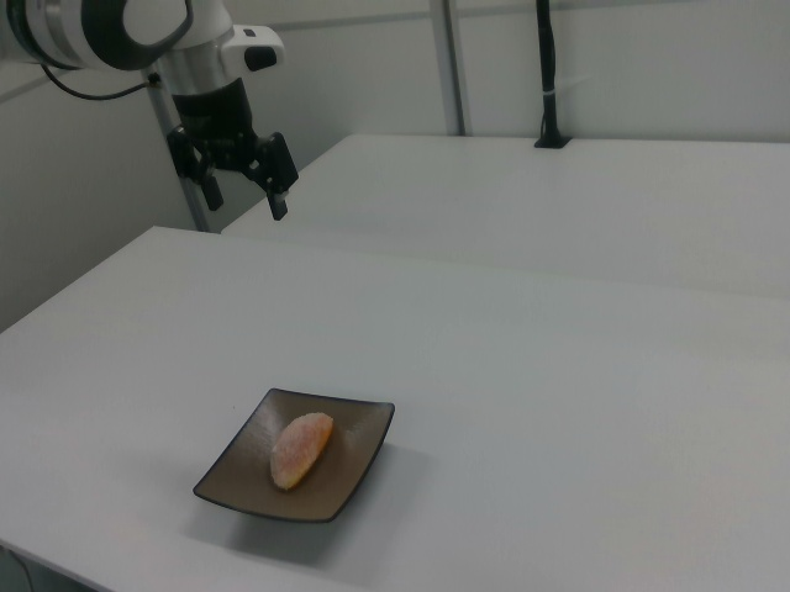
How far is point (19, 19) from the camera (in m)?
0.655
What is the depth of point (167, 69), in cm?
74.0
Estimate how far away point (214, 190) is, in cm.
89.8
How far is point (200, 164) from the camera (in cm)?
85.0
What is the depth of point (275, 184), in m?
0.836
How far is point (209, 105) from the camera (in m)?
0.767
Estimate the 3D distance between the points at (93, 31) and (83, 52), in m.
0.027
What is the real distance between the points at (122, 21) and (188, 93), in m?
0.130
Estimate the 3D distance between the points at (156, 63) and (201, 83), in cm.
5.0
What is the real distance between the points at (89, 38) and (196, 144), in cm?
22.2
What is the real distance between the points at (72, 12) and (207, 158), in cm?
23.7
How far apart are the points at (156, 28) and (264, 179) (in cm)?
21.7
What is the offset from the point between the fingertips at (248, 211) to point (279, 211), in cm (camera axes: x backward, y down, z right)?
3.2, 0.4, 4.2
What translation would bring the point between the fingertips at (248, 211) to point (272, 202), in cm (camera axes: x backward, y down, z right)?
4.2, -0.5, 3.5
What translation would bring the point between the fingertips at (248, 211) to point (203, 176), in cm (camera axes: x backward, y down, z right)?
2.5, -3.7, -4.8
